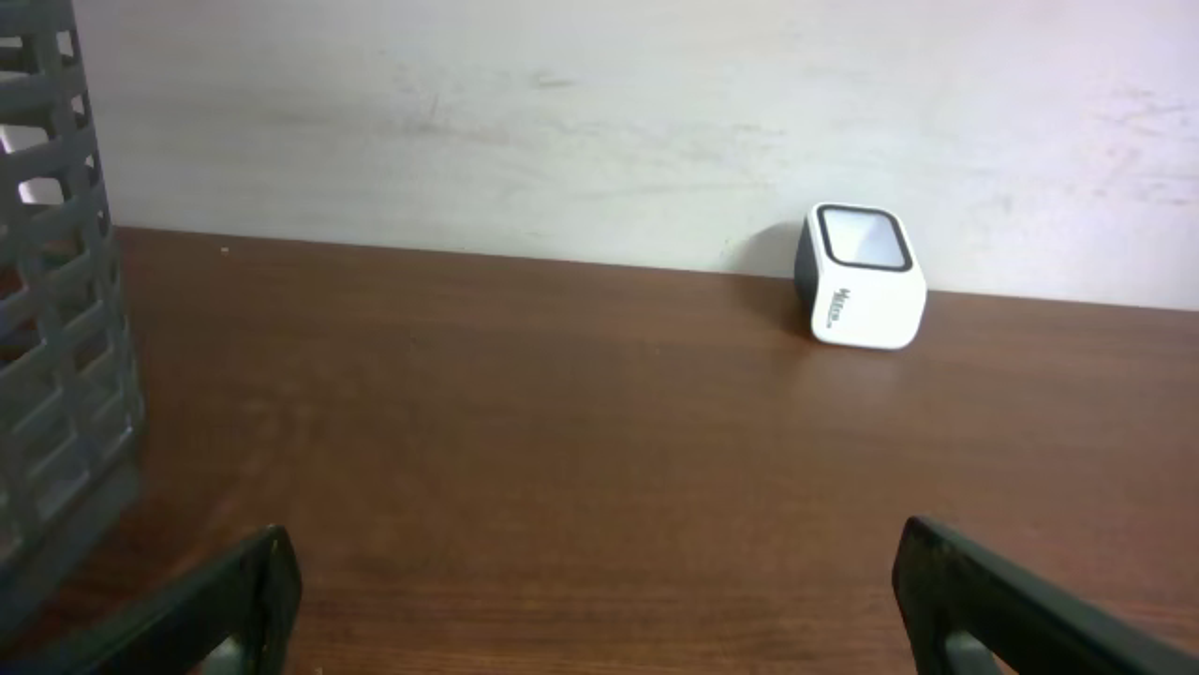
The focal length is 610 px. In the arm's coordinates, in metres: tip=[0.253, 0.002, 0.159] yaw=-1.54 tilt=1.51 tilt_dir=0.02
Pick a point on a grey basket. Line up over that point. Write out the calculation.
Grey basket: pixel (68, 374)
Spot straight below the gripper: below the image
Offset right in the image ≈ -0.212 m
Offset up in the image ≈ 0.141 m
Image right, in the arm's axes = (cos(yaw), sin(yaw)) = (cos(-1.54), sin(-1.54)) = (0.031, -1.000)
Image up, in the arm's axes = (-sin(yaw), cos(yaw)) = (1.000, 0.031)
Move = offset right × image right + offset up × image up = -0.212 × (0.031, -1.000) + 0.141 × (1.000, 0.031) = (0.134, 0.216) m
Goal = tip + move = (0.253, 0.002) + (0.134, 0.216) = (0.387, 0.218) m
Distance to move = √(0.134² + 0.216²) = 0.254 m
Already lined up (within 0.02 m)? 0.254 ≥ 0.02, so no
